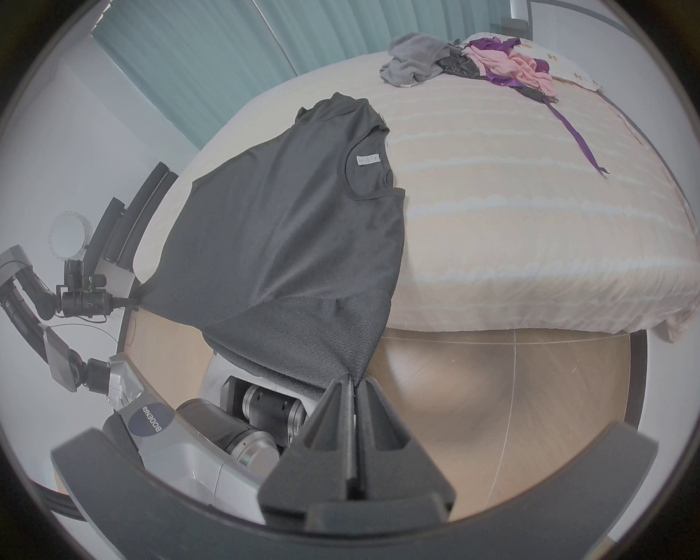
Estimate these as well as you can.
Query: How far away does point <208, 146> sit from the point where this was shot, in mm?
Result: About 730 millimeters.
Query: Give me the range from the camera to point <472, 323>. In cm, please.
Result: About 26.4 centimeters.
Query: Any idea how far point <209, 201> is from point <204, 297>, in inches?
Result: About 10.8 inches.
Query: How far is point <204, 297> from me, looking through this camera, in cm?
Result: About 24.4 centimeters.
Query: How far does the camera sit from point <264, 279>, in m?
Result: About 0.209 meters.
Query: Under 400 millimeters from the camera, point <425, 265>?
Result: Yes.
